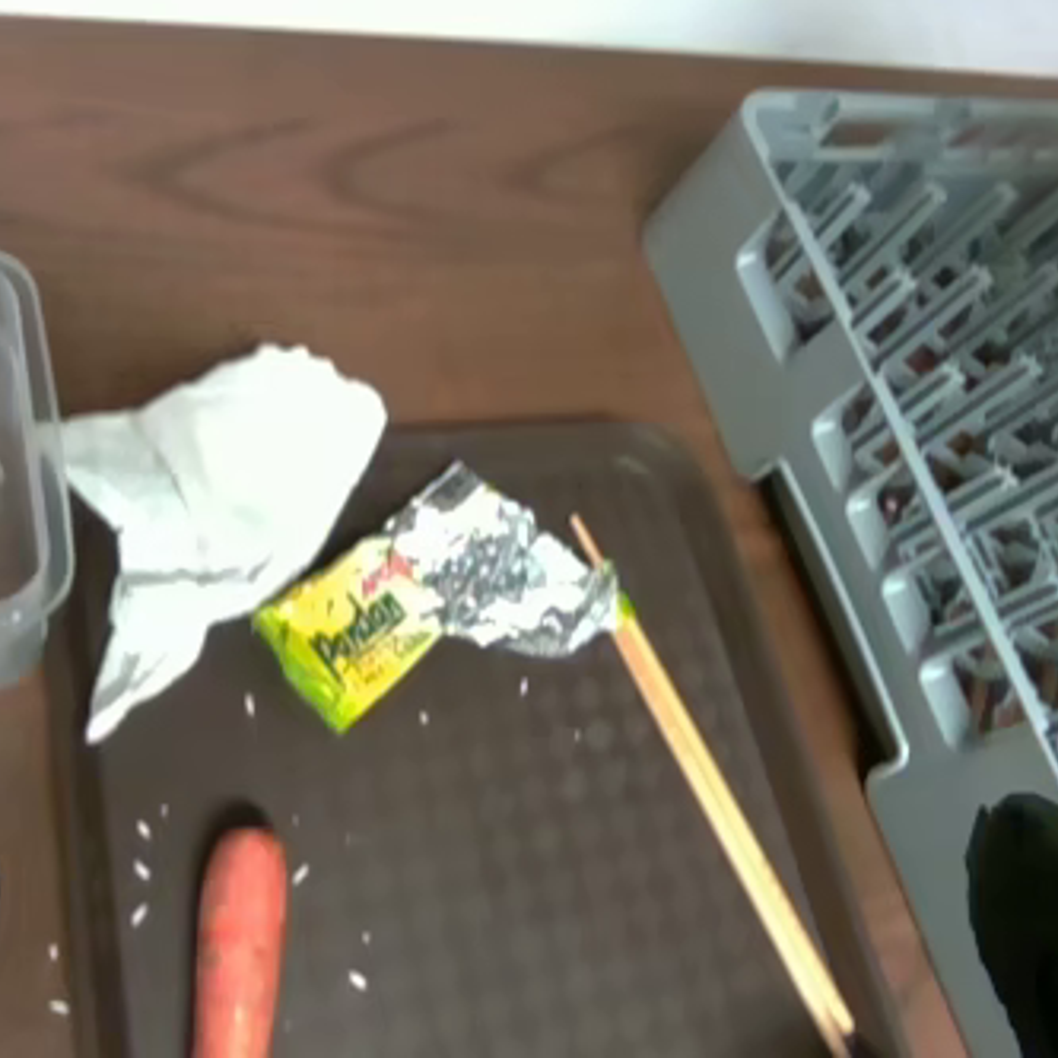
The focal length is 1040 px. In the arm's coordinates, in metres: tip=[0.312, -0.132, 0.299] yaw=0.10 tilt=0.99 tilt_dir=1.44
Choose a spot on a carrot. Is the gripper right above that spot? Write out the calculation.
Carrot: at (239, 942)
Going straight down, the gripper lands at: (174, 988)
Offset right in the image ≈ 0.017 m
Offset up in the image ≈ 0.014 m
Image right, in the arm's axes = (cos(yaw), sin(yaw)) = (cos(0.10), sin(0.10)) = (0.995, 0.100)
Image up, in the arm's axes = (-sin(yaw), cos(yaw)) = (-0.100, 0.995)
Move = offset right × image right + offset up × image up = 0.017 × (0.995, 0.100) + 0.014 × (-0.100, 0.995) = (0.016, 0.016) m
Goal = tip + move = (0.312, -0.132) + (0.016, 0.016) = (0.328, -0.116) m
Length of the move = √(0.016² + 0.016²) = 0.023 m
Lined up (within 0.02 m)? 0.023 ≥ 0.02, so no
